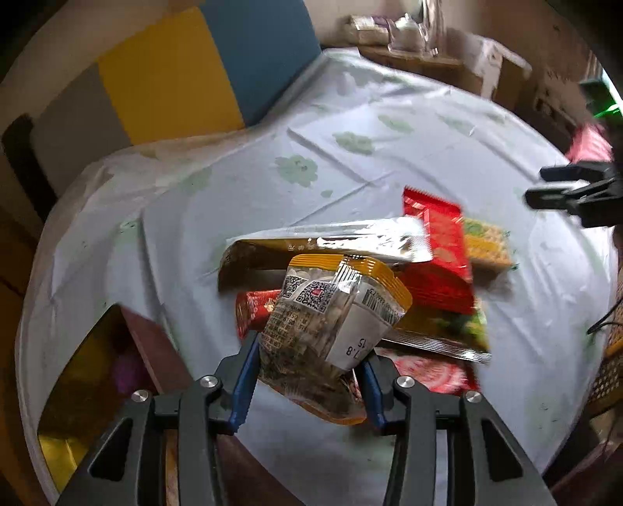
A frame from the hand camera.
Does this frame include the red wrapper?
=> Yes
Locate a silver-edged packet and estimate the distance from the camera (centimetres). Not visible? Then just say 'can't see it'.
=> <351, 238>, 15.6cm
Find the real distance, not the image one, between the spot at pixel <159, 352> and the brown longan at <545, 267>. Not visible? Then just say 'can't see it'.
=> can't see it
